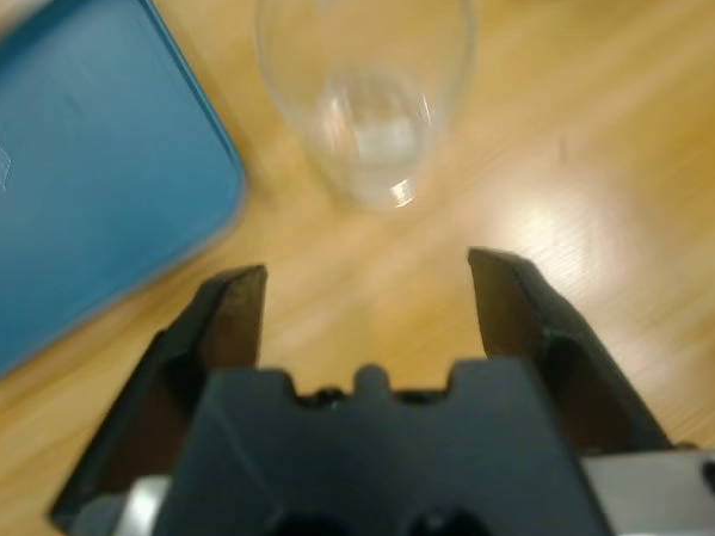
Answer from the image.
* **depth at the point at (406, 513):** 4 centimeters
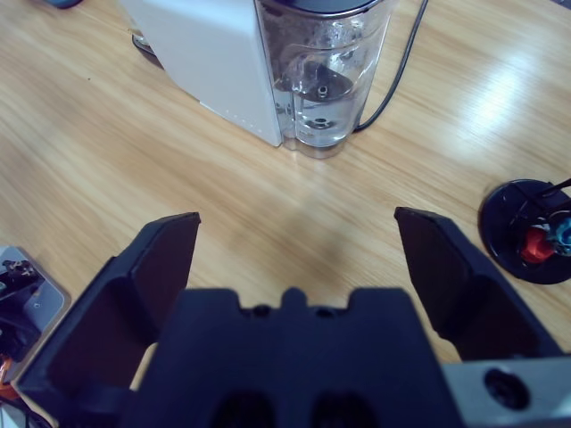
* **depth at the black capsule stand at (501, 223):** 27 centimeters
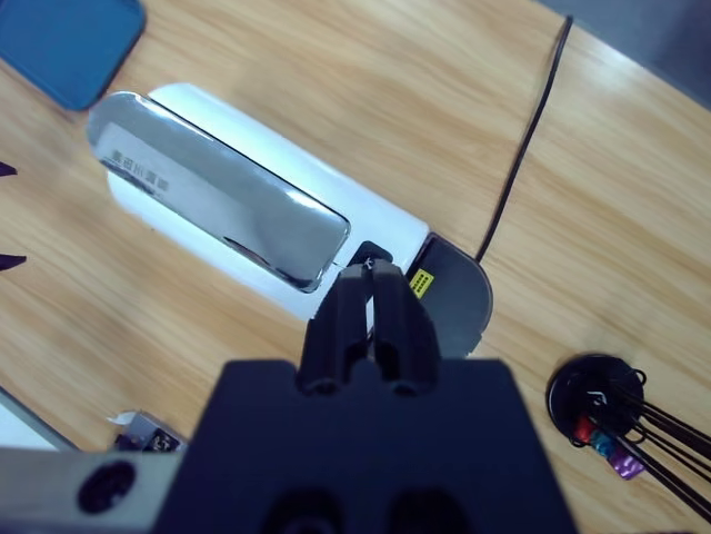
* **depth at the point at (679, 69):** 105 centimeters
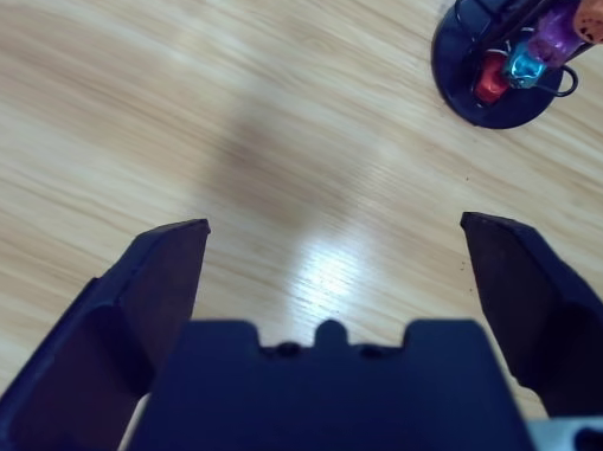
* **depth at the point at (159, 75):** 27 centimeters
